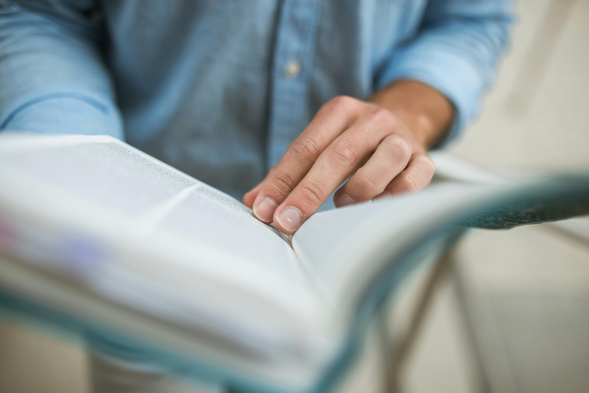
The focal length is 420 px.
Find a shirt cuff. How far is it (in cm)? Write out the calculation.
Location: (440, 79)
Edges: (395, 53), (479, 106)
Size in the image = √((479 - 395)² + (106 - 53)²) = 99 px
Actual size ≈ 8.5 cm
Distance = focal length × actual size / size in the image = 420 × 8.5 / 99 = 36.1 cm
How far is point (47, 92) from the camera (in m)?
0.28
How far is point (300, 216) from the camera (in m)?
0.21
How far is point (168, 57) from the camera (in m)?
0.35
